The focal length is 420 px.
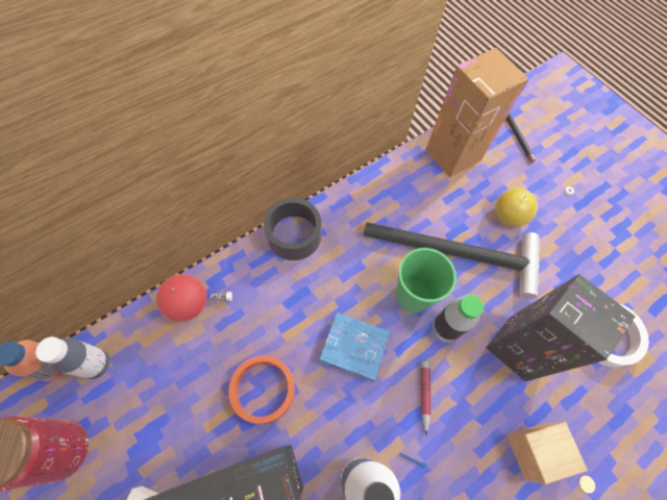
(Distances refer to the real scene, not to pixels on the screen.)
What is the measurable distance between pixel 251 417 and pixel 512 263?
47.3cm

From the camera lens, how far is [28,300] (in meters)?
1.07

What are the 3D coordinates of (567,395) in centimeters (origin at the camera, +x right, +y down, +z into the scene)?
(35.2, 21.9, 62.7)

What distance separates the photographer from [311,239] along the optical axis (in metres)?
0.67

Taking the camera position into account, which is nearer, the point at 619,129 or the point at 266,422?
the point at 266,422

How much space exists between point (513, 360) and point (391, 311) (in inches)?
7.56

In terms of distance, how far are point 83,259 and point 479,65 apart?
1.02m

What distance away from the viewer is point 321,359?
61.2 centimetres

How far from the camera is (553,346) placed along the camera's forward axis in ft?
1.68

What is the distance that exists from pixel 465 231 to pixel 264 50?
574 mm

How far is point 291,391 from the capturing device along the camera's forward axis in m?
0.59

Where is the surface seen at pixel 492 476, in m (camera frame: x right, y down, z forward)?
(0.221, 0.315, 0.580)

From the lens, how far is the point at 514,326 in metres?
0.58

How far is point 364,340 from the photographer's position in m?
0.63

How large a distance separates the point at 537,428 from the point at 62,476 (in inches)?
24.84

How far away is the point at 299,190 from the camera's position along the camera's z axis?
1469 millimetres

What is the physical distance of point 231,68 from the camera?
2.896 feet

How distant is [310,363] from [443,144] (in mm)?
445

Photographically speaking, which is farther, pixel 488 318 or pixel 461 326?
pixel 488 318

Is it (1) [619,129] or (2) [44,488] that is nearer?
(2) [44,488]

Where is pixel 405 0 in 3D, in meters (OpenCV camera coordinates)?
(0.181, -0.623, 1.040)
